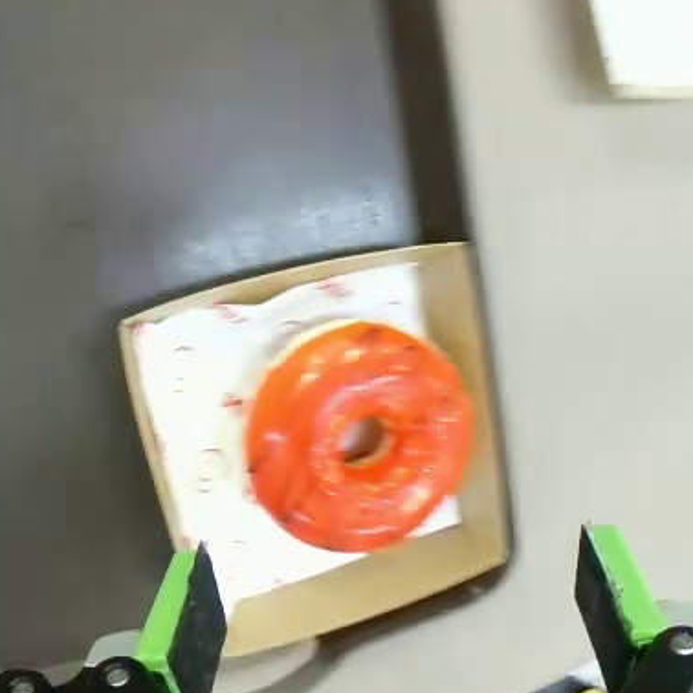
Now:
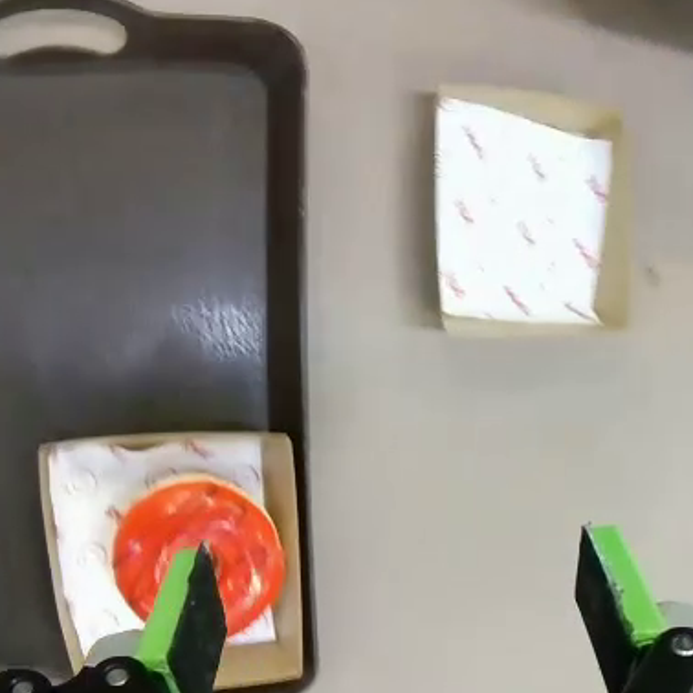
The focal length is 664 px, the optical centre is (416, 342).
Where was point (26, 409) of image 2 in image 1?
[85, 283]
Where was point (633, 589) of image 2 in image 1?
on the gripper
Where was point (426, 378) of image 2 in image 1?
[585, 161]
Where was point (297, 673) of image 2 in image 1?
[499, 559]
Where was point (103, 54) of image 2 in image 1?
out of view
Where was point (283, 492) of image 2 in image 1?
[456, 320]
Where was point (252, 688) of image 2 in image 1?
[442, 593]
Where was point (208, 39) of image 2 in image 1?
out of view
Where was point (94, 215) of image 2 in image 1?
[142, 9]
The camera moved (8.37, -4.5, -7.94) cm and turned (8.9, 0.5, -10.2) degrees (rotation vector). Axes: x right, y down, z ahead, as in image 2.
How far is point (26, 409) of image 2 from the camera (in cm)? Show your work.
Same point in image 1: (85, 283)
Lens distortion: too large to triangulate
Estimated depth ≈ 31.5 cm
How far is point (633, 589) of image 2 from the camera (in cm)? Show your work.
Same point in image 1: it moves with the camera, so can't triangulate
Estimated depth ≈ 10.7 cm
